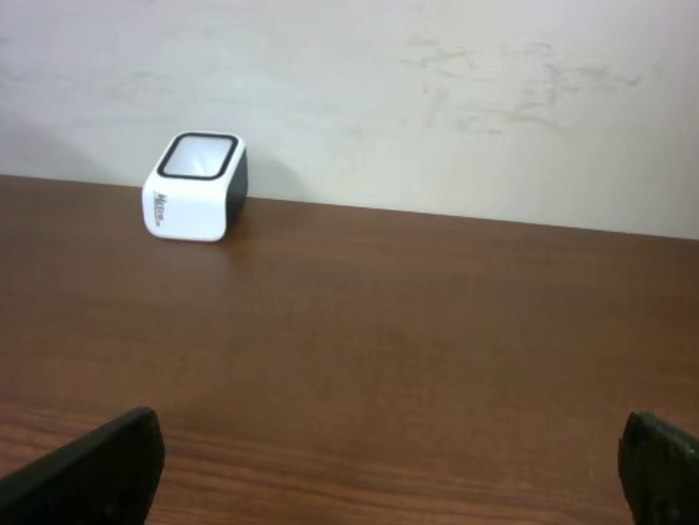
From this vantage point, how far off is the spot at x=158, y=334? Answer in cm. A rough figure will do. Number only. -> 40
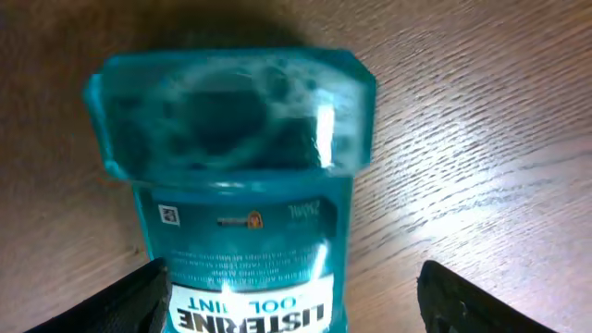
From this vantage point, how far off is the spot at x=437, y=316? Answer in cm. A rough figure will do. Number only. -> 8
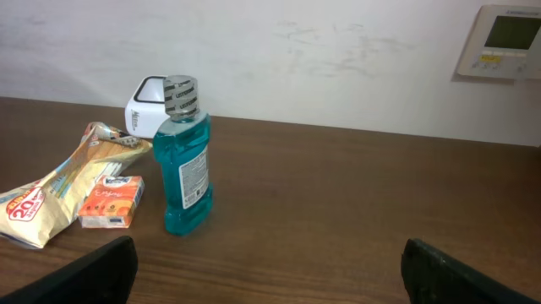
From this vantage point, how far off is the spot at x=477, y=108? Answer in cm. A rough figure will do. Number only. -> 58
